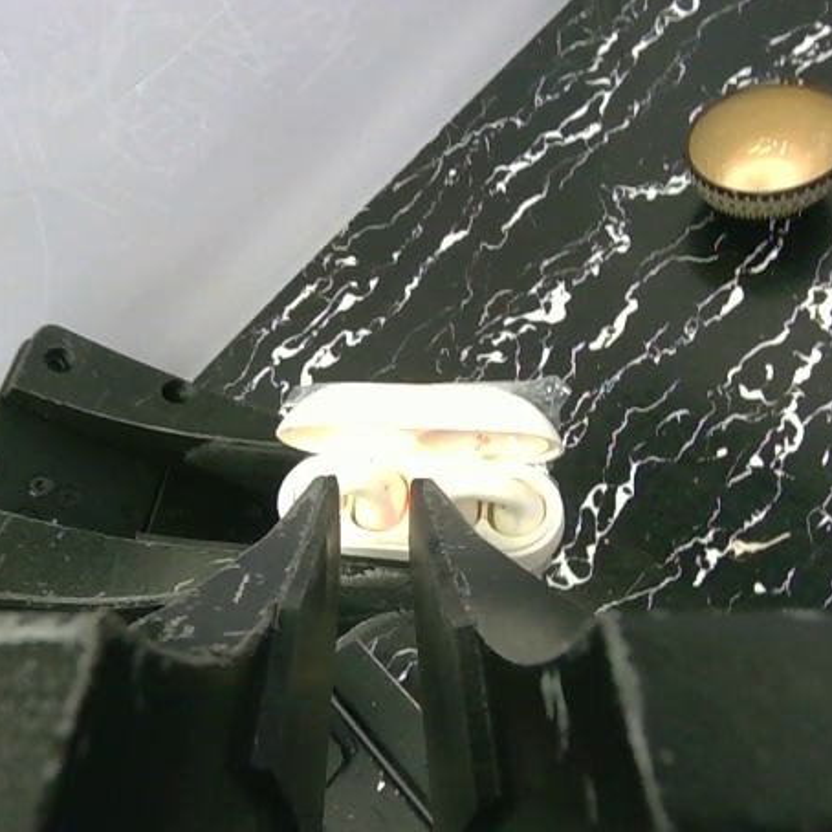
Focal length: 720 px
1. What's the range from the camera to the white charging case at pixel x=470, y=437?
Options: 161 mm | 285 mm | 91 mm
161 mm
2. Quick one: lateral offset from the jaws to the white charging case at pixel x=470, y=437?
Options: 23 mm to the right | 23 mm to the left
23 mm to the right
